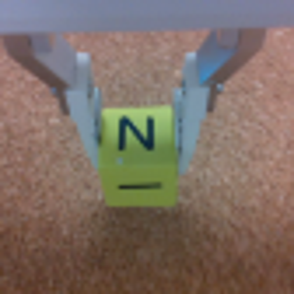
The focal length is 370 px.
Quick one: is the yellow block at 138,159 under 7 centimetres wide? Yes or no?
Yes.

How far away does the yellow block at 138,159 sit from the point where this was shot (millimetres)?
Around 168 millimetres.

